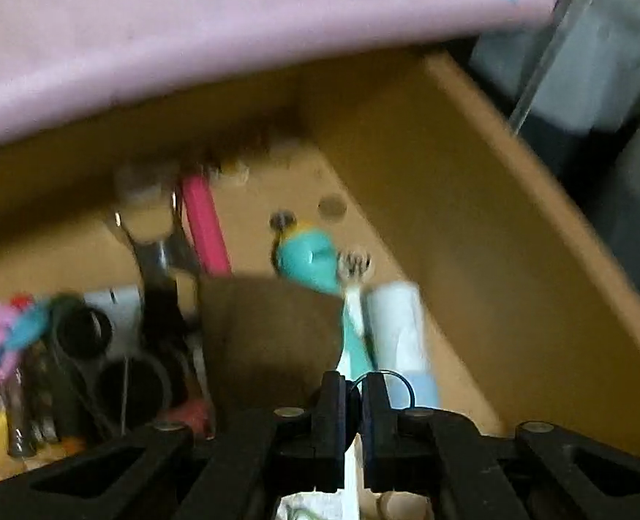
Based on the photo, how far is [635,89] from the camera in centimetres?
31.2

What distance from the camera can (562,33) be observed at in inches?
10.97

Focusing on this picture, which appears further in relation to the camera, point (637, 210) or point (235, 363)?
point (637, 210)

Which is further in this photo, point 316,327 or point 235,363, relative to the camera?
point 316,327

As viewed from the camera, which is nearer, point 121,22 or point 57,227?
point 121,22

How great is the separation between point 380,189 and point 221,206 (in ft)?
0.35

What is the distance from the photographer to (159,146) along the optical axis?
371mm

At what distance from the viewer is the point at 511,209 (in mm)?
246

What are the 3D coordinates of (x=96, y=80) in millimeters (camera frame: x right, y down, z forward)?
(-73, -58, 161)

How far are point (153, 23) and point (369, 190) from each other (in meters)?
0.21

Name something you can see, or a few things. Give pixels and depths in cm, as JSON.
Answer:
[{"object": "wrench", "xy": [158, 256], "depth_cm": 32.6}, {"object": "brown card", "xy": [268, 344], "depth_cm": 25.5}, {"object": "white roll", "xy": [400, 330], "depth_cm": 31.8}, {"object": "teal toy", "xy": [309, 260], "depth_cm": 32.4}, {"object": "wooden drawer", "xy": [502, 235], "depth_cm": 26.0}, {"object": "pink stick", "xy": [206, 227], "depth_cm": 34.3}]

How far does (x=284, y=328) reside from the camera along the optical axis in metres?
0.27

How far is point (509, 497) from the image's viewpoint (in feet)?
0.23

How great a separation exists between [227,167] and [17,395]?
0.21m

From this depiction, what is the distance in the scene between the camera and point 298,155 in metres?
0.40

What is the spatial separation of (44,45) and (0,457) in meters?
0.21

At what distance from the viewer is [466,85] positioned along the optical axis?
25.6 cm

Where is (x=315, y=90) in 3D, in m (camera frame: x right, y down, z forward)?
(-0.004, -0.120, 0.375)
